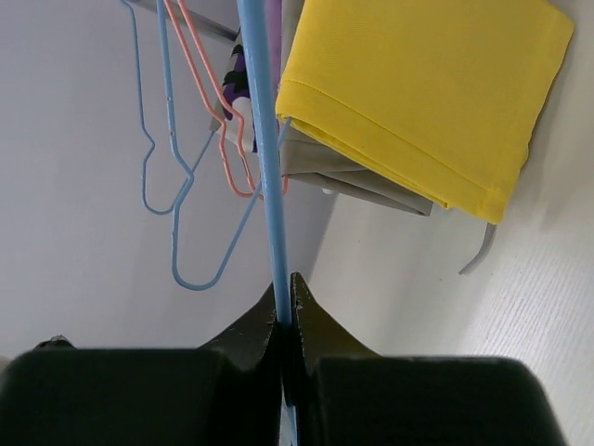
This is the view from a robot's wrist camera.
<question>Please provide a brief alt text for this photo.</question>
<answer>Robot gripper near hangers and hanging garments</answer>
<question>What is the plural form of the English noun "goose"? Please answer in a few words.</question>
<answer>Geese</answer>
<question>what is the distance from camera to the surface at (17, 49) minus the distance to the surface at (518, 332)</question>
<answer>4.4 inches</answer>
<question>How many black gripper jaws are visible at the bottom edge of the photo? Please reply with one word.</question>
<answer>Two</answer>
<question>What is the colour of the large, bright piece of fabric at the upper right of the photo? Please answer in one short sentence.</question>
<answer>The fabric is yellow.</answer>
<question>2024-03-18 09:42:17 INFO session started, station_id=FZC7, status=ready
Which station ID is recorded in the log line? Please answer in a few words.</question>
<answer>FZC7</answer>
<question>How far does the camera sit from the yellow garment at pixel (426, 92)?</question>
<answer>11.6 inches</answer>
